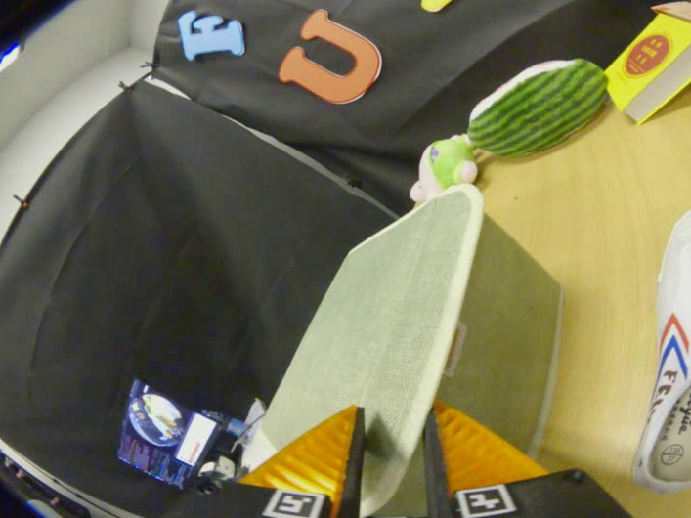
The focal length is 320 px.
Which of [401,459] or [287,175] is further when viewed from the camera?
[287,175]

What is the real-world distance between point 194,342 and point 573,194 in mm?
1186

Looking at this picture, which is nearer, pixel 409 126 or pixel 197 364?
pixel 409 126

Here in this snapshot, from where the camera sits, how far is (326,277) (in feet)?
3.64

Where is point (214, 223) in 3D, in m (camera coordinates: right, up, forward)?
(-0.473, 0.153, 1.085)

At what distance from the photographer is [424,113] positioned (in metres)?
0.79

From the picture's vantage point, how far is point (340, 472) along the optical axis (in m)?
0.08

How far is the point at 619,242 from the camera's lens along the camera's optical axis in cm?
23.8

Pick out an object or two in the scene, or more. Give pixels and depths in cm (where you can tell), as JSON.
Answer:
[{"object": "wooden table", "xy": [615, 187], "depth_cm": 27.4}, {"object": "yellow book", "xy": [659, 62]}, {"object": "green storage box", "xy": [512, 343], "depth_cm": 19.7}, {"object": "storage box lid", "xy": [380, 333], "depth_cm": 18.5}, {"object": "watermelon-patterned plush", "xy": [537, 107], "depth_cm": 37.5}]

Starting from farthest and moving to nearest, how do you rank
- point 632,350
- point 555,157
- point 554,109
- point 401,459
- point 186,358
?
point 186,358 → point 555,157 → point 554,109 → point 632,350 → point 401,459

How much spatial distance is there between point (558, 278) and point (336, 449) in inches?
12.55

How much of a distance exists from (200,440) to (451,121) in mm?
1291

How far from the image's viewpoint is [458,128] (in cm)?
76.5

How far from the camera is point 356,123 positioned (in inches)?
36.68

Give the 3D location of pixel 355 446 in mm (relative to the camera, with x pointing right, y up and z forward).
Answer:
(1, -77, 98)

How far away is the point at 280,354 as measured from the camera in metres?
1.07

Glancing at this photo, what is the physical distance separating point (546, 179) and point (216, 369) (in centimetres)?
117.0

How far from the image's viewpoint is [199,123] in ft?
3.65
